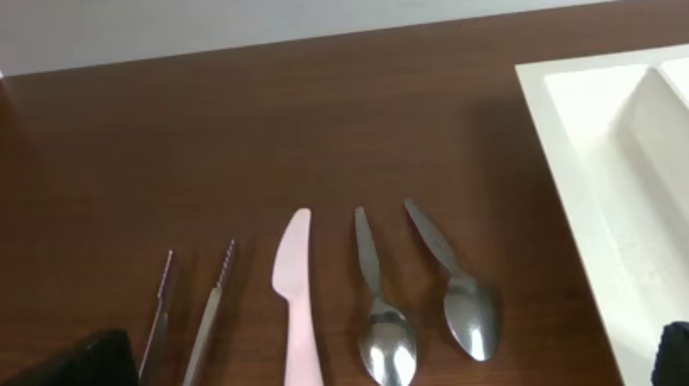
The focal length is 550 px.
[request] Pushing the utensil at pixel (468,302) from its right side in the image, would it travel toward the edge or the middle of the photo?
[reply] The middle.
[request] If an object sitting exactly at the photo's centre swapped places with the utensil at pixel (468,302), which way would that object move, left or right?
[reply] Right.
